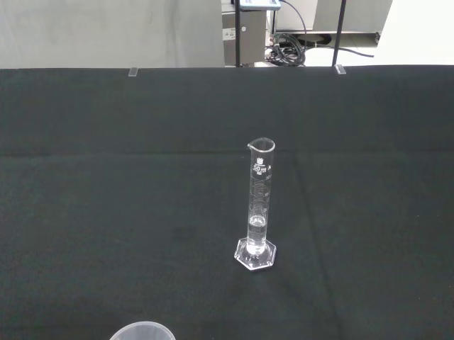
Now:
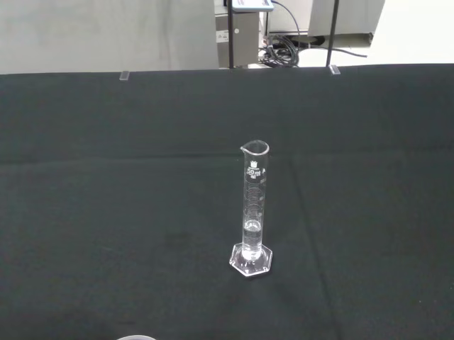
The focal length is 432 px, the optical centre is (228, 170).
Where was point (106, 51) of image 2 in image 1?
[113, 47]
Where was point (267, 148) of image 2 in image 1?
[273, 145]
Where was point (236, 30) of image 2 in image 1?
[243, 28]
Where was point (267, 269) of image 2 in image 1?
[271, 264]
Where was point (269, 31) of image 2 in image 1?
[275, 29]
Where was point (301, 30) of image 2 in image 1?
[307, 28]
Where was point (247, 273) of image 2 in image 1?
[251, 267]
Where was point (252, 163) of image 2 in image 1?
[259, 160]
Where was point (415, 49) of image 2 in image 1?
[421, 50]
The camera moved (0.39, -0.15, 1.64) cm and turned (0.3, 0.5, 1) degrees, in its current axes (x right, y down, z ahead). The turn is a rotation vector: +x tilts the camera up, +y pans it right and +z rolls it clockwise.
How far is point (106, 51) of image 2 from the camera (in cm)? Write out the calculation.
In image 1: (113, 47)
Lens distortion: small
With the camera's turn undone = (113, 47) rotated by (-0.3, -0.5, -1) degrees = (107, 51)
Disparity in x = 107 - 106 = 1 px, too small to triangulate
Depth: about 204.5 cm
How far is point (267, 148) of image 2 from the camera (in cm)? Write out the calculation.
In image 1: (273, 145)
Lens distortion: small
With the camera's turn undone = (273, 145) rotated by (-0.3, -0.5, -1) degrees = (269, 147)
Disparity in x = 269 - 267 = 2 px, too small to triangulate
Depth: about 47.9 cm
